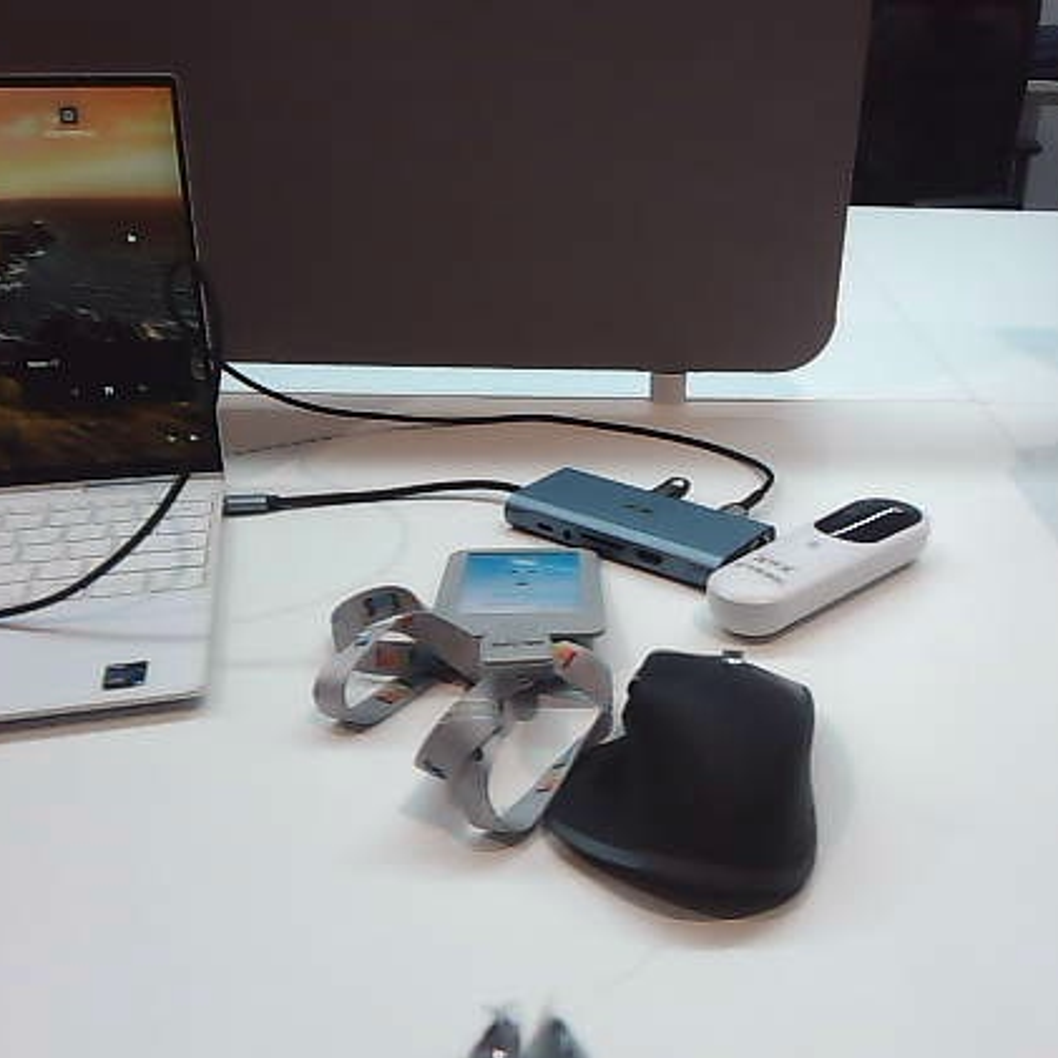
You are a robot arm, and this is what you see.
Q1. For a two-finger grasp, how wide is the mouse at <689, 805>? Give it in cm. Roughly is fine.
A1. 6 centimetres

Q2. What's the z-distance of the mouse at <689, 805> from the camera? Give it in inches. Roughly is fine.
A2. 13 inches

